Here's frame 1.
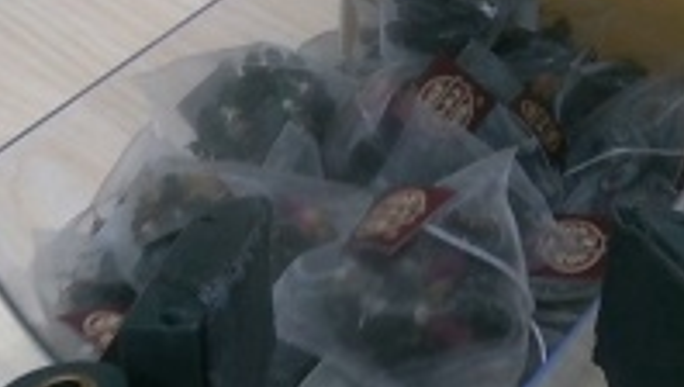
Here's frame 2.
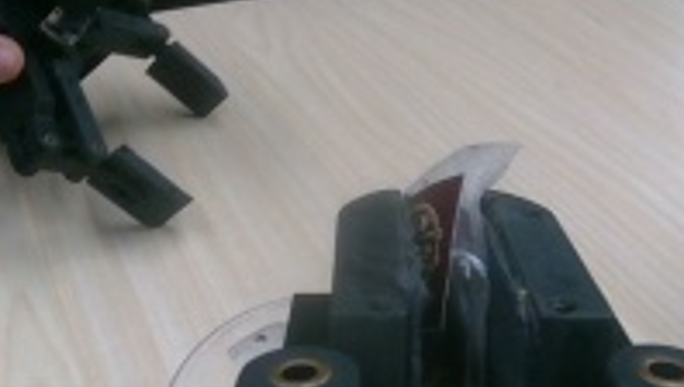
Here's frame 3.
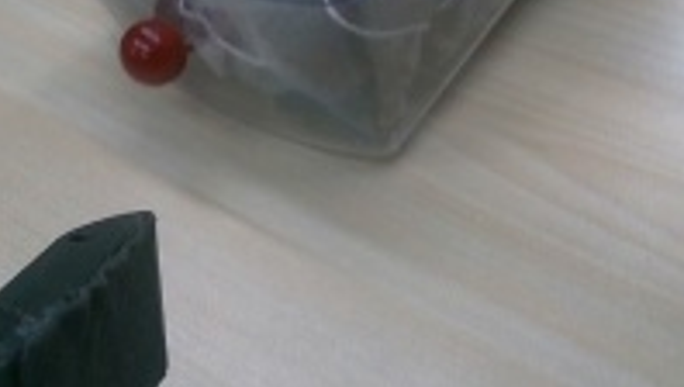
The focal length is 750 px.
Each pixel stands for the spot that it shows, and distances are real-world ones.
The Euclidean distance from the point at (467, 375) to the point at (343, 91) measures 0.073 metres.
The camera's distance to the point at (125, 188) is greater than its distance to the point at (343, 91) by 0.030 metres.
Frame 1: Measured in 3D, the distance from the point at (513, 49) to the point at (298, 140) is 0.065 metres.
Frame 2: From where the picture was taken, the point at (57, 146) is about 0.300 metres away.
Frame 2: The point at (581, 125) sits 0.421 metres from the camera.
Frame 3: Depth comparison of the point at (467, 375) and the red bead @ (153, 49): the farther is the red bead @ (153, 49).
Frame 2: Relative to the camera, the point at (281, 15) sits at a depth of 0.516 metres.
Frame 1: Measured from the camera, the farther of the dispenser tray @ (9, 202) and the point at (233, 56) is the point at (233, 56).
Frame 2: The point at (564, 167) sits 0.390 metres from the camera.
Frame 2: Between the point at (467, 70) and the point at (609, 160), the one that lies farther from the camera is the point at (467, 70).
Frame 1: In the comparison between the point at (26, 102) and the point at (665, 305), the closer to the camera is the point at (665, 305).
